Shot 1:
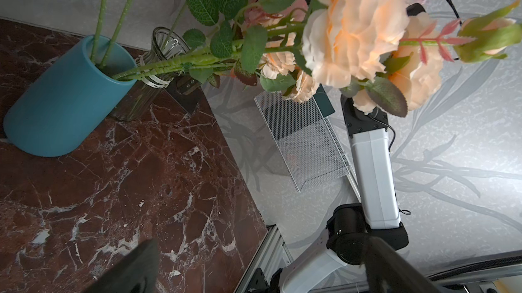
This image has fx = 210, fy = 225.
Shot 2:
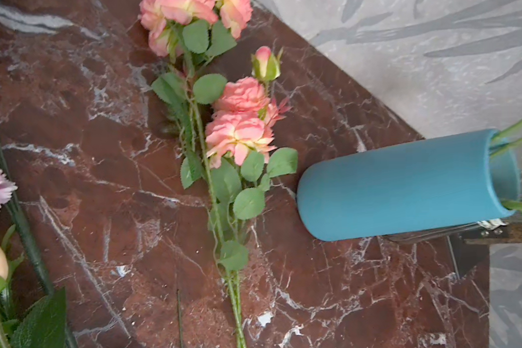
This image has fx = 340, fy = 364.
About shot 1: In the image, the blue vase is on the left.
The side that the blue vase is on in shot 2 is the right.
